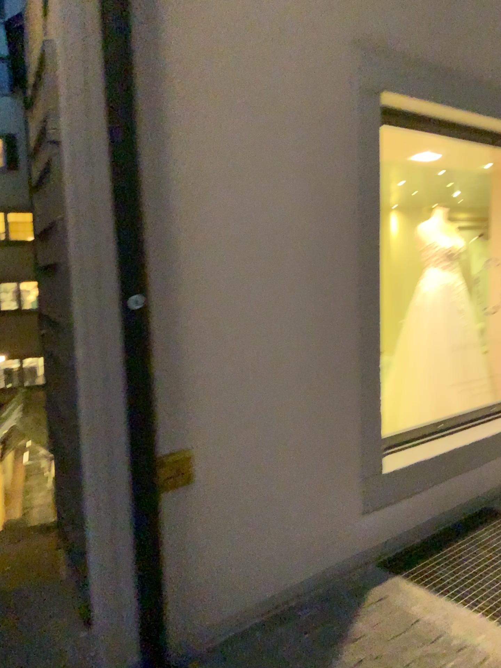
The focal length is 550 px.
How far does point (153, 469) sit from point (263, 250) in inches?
34.1

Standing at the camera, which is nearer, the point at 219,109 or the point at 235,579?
the point at 219,109

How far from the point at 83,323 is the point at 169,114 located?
74 cm

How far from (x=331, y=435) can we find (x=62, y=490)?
1261mm

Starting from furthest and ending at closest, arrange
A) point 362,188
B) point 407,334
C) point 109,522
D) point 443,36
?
1. point 407,334
2. point 443,36
3. point 362,188
4. point 109,522

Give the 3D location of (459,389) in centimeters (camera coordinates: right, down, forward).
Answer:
(150, 44, 394)

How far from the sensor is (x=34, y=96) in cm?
260

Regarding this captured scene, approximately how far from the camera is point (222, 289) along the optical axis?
6.36 ft

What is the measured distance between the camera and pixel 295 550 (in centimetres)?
221

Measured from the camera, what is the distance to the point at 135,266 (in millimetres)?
1703

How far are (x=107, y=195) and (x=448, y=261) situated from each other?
3.05m

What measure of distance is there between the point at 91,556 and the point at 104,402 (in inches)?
20.1

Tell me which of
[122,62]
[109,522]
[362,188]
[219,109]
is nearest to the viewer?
[122,62]

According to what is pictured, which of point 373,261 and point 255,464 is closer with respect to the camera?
point 255,464

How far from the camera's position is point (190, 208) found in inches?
72.5

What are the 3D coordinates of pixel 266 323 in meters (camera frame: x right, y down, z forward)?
(0.06, -0.01, 2.06)

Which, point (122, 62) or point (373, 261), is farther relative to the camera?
point (373, 261)

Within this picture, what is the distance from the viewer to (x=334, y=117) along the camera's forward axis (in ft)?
7.27

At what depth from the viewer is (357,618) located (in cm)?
208

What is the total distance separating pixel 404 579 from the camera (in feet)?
7.71

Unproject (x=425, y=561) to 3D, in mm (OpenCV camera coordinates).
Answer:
(794, 1057, 2496)

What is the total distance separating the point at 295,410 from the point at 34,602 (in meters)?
1.31

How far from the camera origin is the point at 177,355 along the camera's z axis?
1845 millimetres
